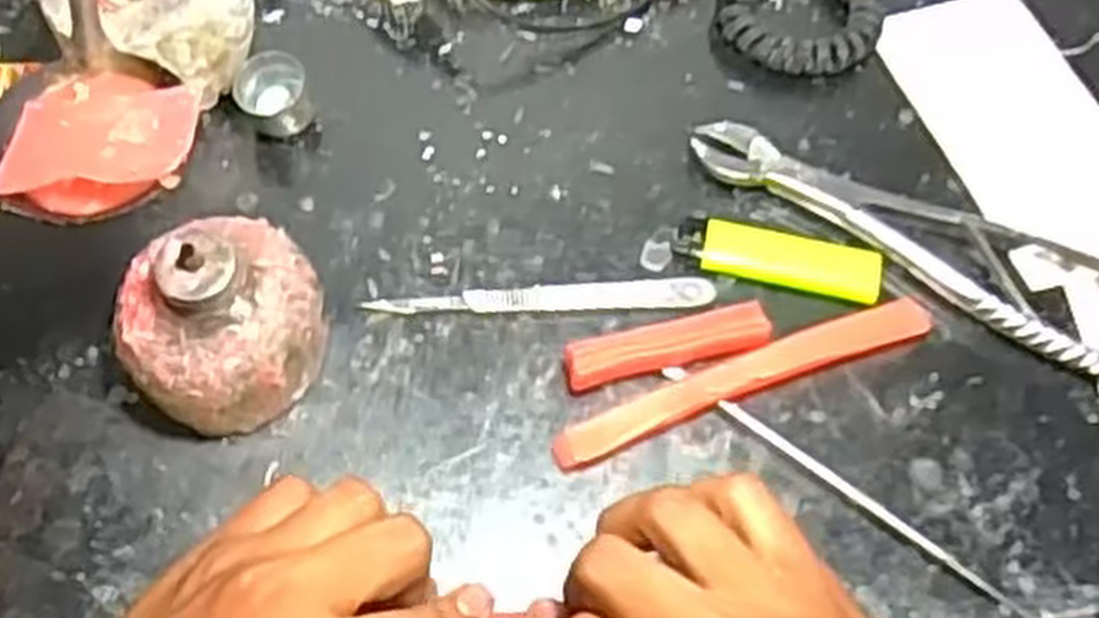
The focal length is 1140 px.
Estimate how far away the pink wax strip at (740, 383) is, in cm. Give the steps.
Edge pixels: (552, 453), (926, 309)
Actual size ≈ 15.2 cm
Apparent size = √((926 − 552)² + (453 − 309)²) = 401 px
Distance from the camera = focal length × actual size / apparent size = 1140 × 15.2 / 401 = 43.2 cm
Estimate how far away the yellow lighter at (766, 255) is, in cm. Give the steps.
Edge pixels: (675, 236), (883, 281)
Actual size ≈ 8.5 cm
Apparent size = √((883 − 675)² + (281 − 236)²) = 213 px
Distance from the camera = focal length × actual size / apparent size = 1140 × 8.5 / 213 = 45.5 cm
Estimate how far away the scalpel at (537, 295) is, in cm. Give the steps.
Edge pixels: (360, 304), (716, 292)
Actual size ≈ 14.3 cm
Apparent size = √((716 − 360)² + (304 − 292)²) = 356 px
Distance from the camera = focal length × actual size / apparent size = 1140 × 14.3 / 356 = 45.8 cm
